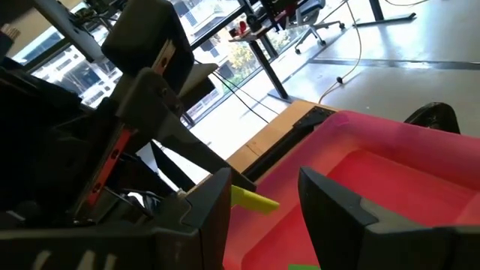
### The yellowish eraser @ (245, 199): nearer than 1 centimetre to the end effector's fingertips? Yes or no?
No.

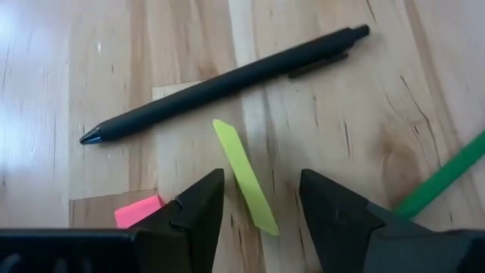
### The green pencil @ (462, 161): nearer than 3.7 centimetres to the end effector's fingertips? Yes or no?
No.

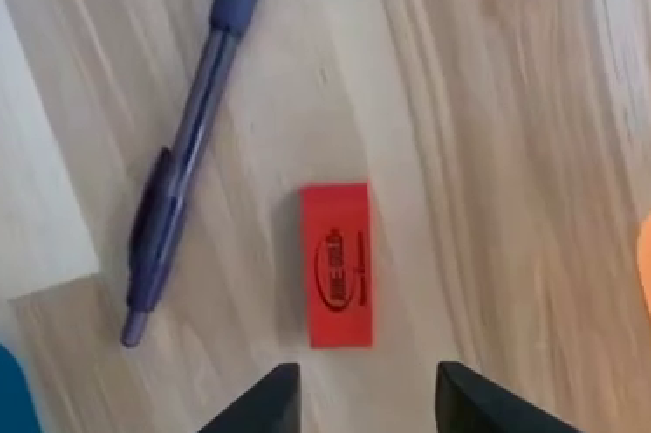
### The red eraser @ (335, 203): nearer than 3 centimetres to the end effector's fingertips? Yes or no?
No.

